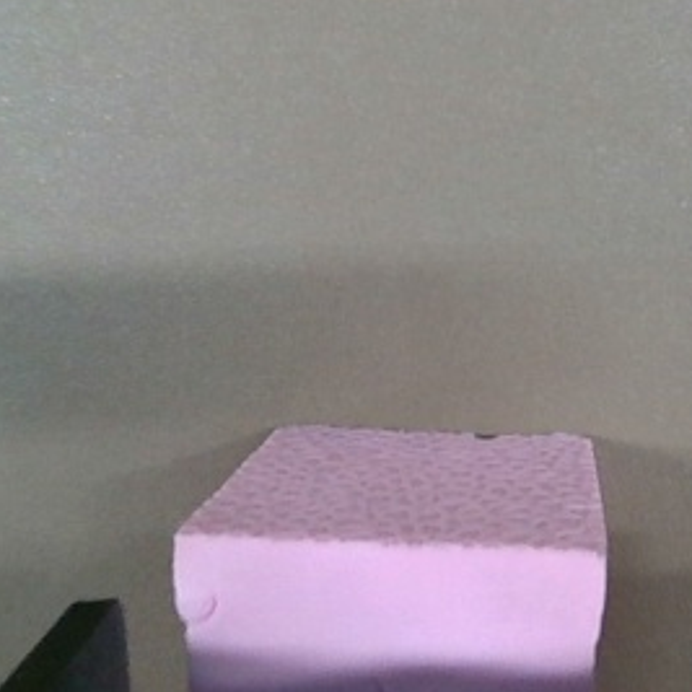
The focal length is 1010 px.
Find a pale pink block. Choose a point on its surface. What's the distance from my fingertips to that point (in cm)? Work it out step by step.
Where the fingertips would meet: at (422, 610), depth ≈ 16.4 cm
Pale pink block: at (392, 550), depth ≈ 12.4 cm
Ahead = object depth - fingertip depth = 12.4 - 16.4 = -4.0 cm
Right of the fingertips ≈ -0.1 cm
Down from the fingertips ≈ -2.2 cm
Distance = sqrt(ahead^2 + right^2 + down^2) = sqrt((-4.0)^2 + (-0.1)^2 + (-2.2)^2) = 4.6 cm
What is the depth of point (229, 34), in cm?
18.5
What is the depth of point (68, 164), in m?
0.188
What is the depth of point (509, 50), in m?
0.183
